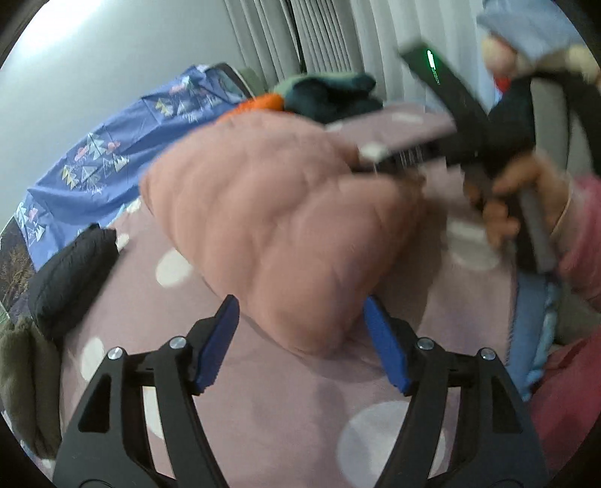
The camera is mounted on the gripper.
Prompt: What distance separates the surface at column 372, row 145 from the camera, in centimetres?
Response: around 34.6 centimetres

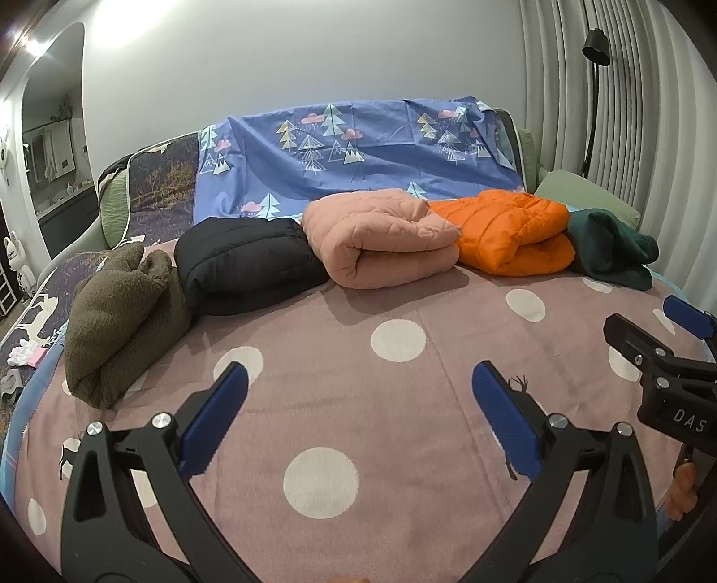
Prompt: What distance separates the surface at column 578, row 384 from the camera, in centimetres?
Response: around 23.2 centimetres

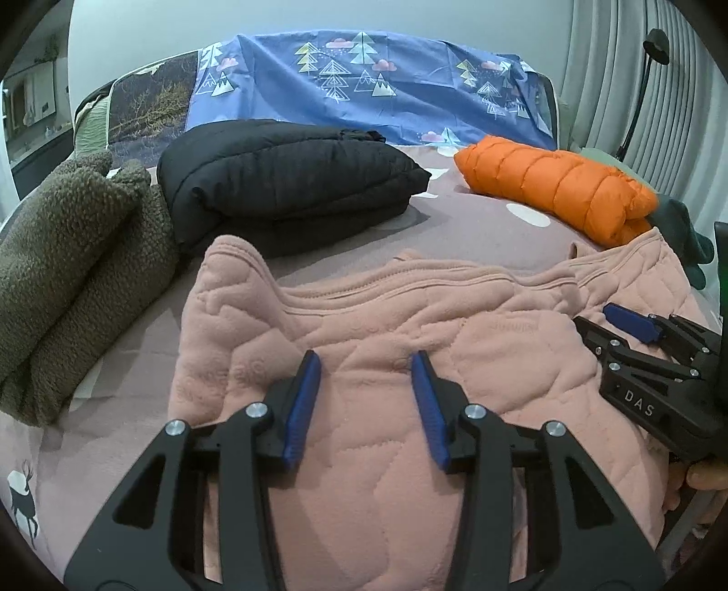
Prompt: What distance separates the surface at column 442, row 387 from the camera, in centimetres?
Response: around 9.5 centimetres

